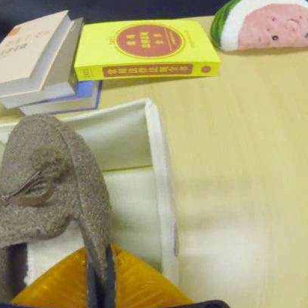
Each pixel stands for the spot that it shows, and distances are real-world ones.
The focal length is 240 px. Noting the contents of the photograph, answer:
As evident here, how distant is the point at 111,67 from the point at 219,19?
27.1cm

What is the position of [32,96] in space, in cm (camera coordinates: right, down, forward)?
(-21.9, -12.1, 39.1)

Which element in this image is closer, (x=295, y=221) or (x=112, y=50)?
(x=295, y=221)

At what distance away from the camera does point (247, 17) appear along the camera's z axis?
0.39m

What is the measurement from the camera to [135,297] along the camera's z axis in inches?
3.42

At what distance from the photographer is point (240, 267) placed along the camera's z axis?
0.27 metres

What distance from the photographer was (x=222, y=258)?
0.28 m

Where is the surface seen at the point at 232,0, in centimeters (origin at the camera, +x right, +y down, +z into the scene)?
(19.2, -36.8, 40.2)

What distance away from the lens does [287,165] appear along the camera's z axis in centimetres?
33.1

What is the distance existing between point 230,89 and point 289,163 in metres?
0.19

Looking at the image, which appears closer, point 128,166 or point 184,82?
point 128,166

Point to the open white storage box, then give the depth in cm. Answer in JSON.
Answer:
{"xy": [159, 165], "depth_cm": 18.2}

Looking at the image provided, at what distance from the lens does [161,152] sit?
18.8 cm

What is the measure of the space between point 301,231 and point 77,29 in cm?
61.2

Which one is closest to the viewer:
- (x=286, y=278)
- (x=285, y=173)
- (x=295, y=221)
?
(x=286, y=278)

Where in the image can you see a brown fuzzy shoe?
(47, 188)

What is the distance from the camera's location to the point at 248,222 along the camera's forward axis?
0.30 meters

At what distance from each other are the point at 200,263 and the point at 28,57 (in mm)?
474

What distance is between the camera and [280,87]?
0.42 m
